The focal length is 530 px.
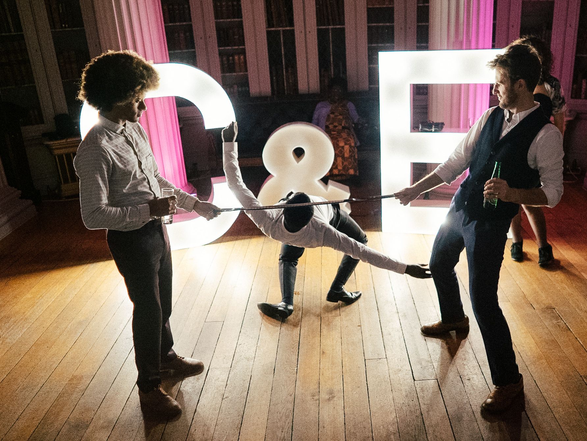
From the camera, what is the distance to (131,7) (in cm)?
438

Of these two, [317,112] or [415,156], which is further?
[317,112]

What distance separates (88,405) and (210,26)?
5.51 m

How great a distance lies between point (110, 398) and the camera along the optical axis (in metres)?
2.58

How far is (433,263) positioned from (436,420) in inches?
28.6

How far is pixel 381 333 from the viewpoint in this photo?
295cm

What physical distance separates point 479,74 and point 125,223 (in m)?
2.73

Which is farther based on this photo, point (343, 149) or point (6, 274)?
point (343, 149)

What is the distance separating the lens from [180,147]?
5.17 metres

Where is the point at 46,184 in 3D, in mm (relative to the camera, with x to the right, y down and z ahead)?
(-2959, -433, 6374)

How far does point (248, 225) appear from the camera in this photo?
4926 millimetres

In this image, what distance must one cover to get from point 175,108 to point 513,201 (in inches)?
145

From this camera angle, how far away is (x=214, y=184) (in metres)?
3.89

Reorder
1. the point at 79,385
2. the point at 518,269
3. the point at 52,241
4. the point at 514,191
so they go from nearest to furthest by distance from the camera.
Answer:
the point at 514,191
the point at 79,385
the point at 518,269
the point at 52,241

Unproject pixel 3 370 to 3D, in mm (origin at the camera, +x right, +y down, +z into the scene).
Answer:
(-1570, 812, 2880)

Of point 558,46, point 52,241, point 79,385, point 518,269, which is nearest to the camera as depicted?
point 79,385

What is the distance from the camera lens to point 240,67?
707 cm

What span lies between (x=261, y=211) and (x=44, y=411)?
4.72 ft

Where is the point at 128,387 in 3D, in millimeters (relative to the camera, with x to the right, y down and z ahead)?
(-828, 838, 2666)

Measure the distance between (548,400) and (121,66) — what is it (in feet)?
7.53

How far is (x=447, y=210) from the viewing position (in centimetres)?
415

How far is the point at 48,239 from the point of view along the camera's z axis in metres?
4.85

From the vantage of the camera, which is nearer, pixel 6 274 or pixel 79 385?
pixel 79 385
